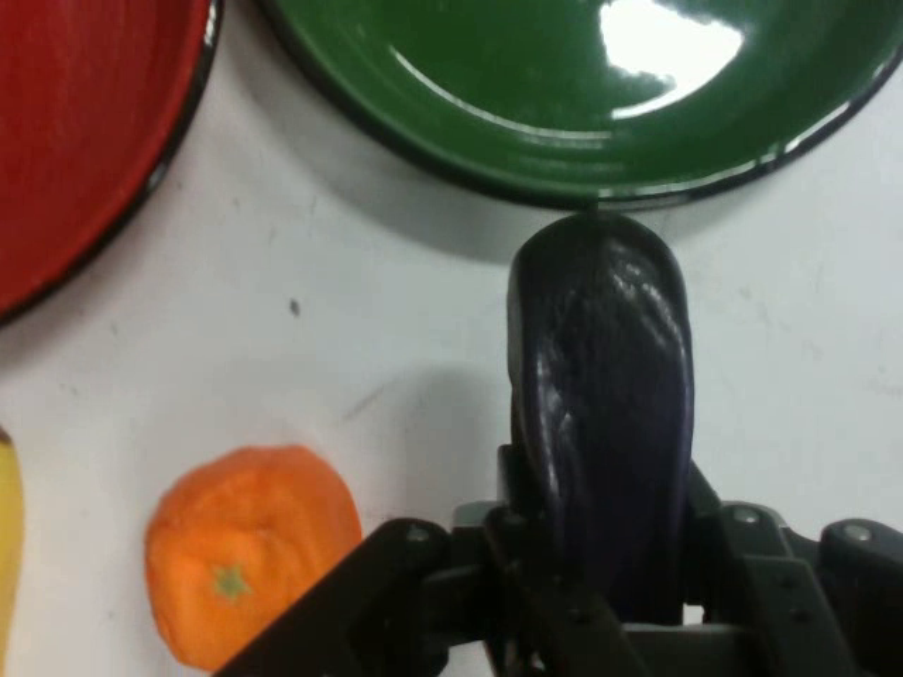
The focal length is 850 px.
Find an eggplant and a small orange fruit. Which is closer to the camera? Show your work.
Eggplant: pixel (600, 408), depth ≈ 15.4 cm
Small orange fruit: pixel (251, 550), depth ≈ 21.4 cm
Comparison: 15.4 < 21.4
Closer to the camera: eggplant
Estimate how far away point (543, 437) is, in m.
0.15
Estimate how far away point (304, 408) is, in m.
0.27
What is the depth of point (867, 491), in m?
0.28
